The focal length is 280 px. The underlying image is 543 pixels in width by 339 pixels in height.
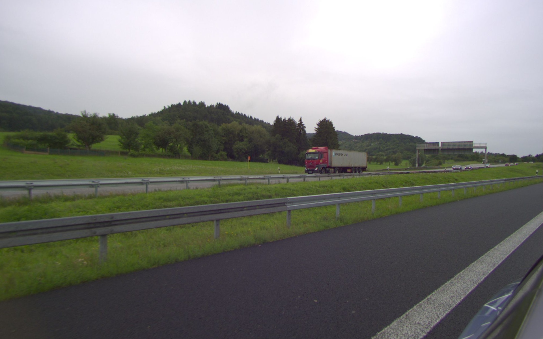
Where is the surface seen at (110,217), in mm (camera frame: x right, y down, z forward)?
(-3889, 1229, 6937)

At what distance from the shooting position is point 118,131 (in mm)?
55234

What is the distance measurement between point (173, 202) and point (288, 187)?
197 inches

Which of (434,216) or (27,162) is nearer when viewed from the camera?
(434,216)

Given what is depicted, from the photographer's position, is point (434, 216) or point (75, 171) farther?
point (75, 171)

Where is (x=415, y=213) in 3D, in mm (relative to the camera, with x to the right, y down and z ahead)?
(4760, 1484, 9039)

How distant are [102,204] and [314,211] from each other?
20.3ft

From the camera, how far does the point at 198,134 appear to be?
72.7 m

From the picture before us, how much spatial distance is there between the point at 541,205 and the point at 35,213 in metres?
16.9

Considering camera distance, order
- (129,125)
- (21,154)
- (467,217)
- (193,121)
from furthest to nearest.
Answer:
(193,121) > (129,125) > (21,154) > (467,217)

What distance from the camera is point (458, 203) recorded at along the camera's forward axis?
11.8 m

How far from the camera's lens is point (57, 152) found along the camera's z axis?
39558mm

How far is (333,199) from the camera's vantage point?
7822 mm

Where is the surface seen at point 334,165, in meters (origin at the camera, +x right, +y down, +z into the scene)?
(9.99, -0.04, 41.89)

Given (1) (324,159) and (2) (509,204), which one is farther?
(1) (324,159)

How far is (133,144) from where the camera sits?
2152 inches

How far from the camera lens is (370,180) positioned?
16.4 m

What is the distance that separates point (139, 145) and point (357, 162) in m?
44.1

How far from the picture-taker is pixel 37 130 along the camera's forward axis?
4097cm

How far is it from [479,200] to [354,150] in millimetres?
34042

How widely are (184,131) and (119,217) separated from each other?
62325 mm

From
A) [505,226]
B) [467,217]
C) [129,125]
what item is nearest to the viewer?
[505,226]

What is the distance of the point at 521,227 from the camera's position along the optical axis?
7.09 m
